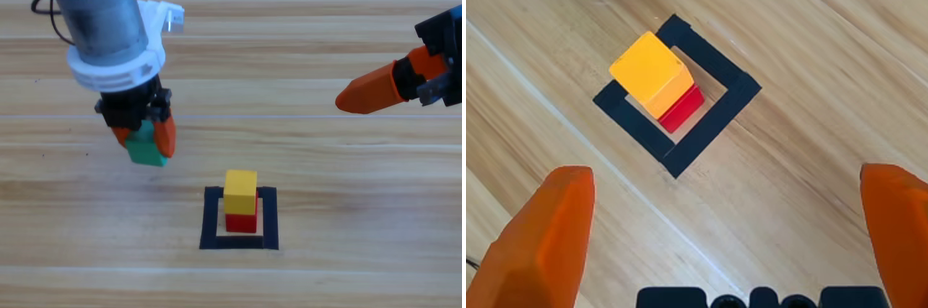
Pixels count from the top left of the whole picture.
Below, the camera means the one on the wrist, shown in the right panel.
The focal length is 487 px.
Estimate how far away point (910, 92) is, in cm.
37.7
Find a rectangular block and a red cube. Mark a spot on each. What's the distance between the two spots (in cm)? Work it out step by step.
Rectangular block: pixel (651, 72), depth ≈ 32.6 cm
Red cube: pixel (682, 108), depth ≈ 37.2 cm
Difference across the image ≈ 2.7 cm
Depth difference = 37.2 - 32.6 = 4.6 cm
Straight-line distance = √(difference across the image² + depth difference²) = √(2.7² + 4.6²) = 5.3 cm
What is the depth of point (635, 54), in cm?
33.0
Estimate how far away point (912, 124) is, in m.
0.373
